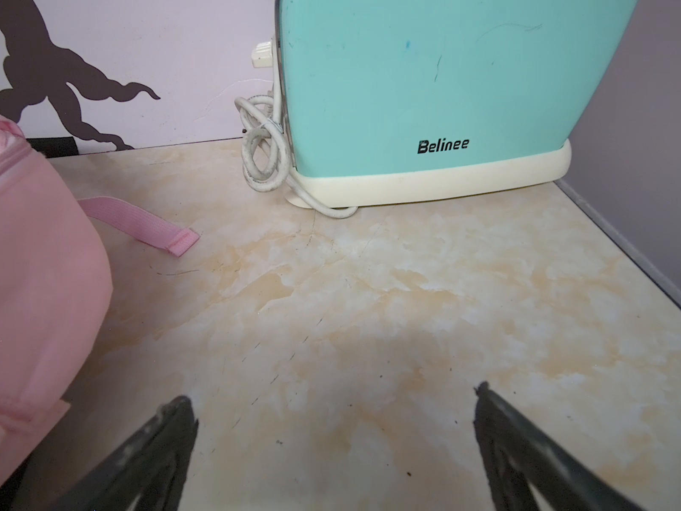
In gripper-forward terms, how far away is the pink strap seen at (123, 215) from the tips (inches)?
7.9 inches.
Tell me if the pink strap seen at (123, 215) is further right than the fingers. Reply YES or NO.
NO.
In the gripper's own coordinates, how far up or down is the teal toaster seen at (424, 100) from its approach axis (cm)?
8.5 centimetres up.
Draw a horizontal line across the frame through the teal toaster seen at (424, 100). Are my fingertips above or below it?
Below.
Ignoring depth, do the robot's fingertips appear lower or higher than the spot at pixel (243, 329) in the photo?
Lower.
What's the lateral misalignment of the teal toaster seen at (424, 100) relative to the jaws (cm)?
6.6 centimetres to the right.
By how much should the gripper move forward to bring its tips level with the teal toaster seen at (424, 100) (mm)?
181 millimetres.
